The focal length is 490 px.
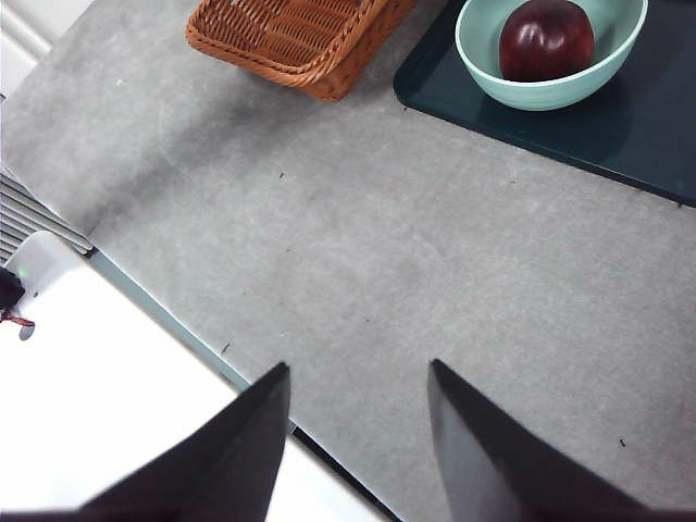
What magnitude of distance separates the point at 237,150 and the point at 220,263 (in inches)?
4.70

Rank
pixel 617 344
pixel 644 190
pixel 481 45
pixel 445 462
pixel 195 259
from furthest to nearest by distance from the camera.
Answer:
pixel 195 259, pixel 481 45, pixel 644 190, pixel 617 344, pixel 445 462

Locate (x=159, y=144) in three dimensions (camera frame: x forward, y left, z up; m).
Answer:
(0.516, 0.207, 0.121)

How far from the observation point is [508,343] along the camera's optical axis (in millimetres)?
309

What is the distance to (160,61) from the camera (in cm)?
57.8

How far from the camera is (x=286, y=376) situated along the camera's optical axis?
11.7 cm

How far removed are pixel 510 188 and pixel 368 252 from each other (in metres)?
0.113

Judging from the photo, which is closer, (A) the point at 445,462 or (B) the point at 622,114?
(A) the point at 445,462

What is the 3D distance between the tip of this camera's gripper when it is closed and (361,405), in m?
0.214

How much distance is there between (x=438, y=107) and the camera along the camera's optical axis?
39.8cm

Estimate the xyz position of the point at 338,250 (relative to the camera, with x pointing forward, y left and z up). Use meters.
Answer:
(0.382, 0.014, 0.007)

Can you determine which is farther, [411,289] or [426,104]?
[426,104]

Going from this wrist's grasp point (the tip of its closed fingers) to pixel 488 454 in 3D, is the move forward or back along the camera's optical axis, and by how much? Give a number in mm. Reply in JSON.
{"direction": "back", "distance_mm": 44}

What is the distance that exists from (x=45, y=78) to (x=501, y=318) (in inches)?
26.80

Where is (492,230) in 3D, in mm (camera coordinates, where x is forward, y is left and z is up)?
(344, -95, 21)

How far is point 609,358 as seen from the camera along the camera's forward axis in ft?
0.938

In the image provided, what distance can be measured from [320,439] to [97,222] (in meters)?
0.335

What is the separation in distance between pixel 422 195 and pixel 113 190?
333mm

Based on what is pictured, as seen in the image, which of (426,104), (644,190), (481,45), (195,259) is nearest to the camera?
(644,190)

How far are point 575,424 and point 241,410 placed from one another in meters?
0.243

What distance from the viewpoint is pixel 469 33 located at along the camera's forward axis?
361 millimetres

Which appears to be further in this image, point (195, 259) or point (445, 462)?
point (195, 259)

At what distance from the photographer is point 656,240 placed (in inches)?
11.92

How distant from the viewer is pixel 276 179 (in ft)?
1.435

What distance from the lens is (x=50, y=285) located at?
48.5cm

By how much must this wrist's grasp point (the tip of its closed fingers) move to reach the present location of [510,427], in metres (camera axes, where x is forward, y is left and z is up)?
(-0.036, -0.026, 0.000)

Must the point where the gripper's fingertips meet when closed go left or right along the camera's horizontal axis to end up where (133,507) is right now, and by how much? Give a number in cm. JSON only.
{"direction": "left", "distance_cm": 3.1}
